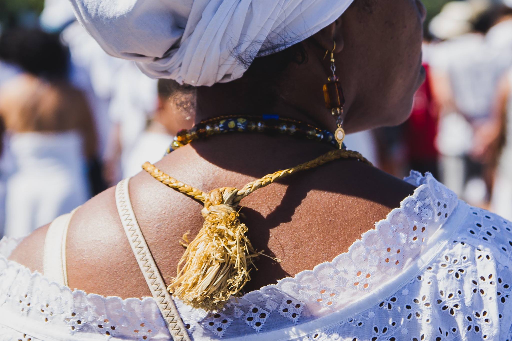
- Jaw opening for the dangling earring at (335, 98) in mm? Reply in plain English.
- In reality, the dangling earring at (335, 98) is 15mm wide.
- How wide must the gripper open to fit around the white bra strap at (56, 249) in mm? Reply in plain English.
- Side to side, the width of the white bra strap at (56, 249) is about 16mm.
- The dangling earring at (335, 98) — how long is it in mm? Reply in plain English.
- Judging from the image, the dangling earring at (335, 98) is about 89mm long.
